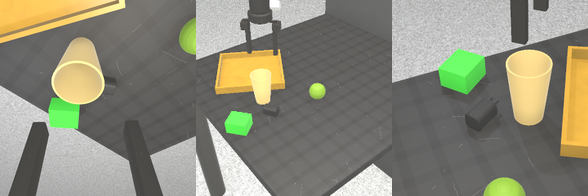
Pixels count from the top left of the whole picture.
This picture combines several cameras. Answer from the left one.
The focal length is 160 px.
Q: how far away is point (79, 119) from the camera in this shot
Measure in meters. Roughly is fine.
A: It's about 0.42 m away.
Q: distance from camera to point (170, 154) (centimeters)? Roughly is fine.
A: Approximately 208 cm.
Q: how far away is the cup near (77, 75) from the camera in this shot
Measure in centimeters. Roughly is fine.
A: 27 cm, roughly.
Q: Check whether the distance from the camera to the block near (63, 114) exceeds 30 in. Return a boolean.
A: False
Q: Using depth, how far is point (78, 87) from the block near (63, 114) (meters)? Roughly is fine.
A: approx 0.11 m
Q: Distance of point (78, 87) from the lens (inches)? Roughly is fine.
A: That's 10 in.
